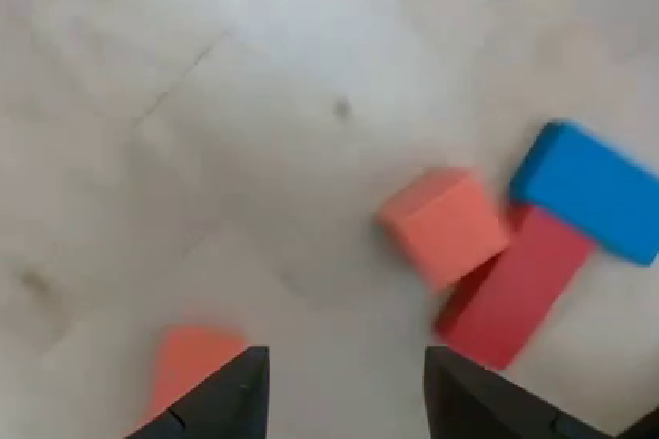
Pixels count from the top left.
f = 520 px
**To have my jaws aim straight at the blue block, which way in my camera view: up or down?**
up

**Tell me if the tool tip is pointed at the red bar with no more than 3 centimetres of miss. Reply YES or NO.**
NO

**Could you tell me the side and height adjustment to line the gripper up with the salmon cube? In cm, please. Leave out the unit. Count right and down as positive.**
3.7, -1.3

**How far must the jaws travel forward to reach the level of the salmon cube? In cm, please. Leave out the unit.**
6.4

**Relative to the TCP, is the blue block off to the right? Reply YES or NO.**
YES

